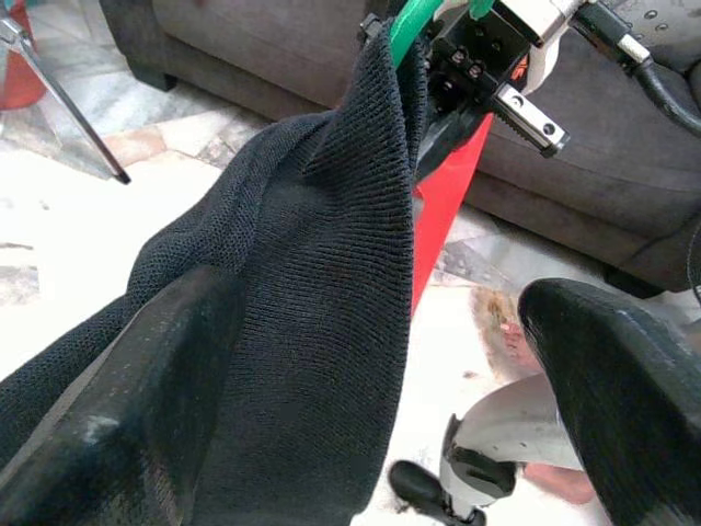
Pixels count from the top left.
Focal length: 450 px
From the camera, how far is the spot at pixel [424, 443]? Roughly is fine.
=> 83 cm
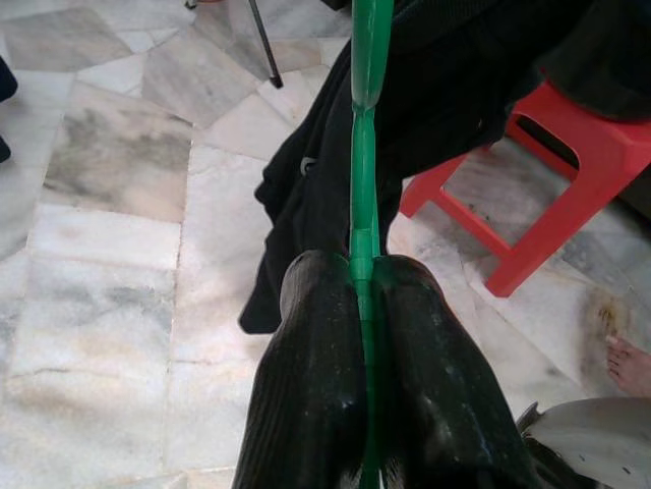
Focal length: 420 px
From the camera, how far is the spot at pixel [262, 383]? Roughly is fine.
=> 6 cm
